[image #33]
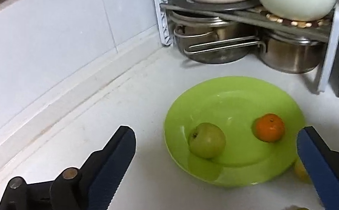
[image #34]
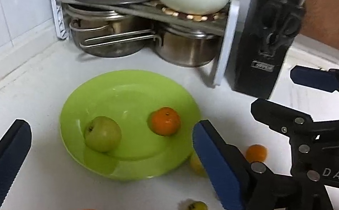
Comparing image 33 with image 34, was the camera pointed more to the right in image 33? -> no
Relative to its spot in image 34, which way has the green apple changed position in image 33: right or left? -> right
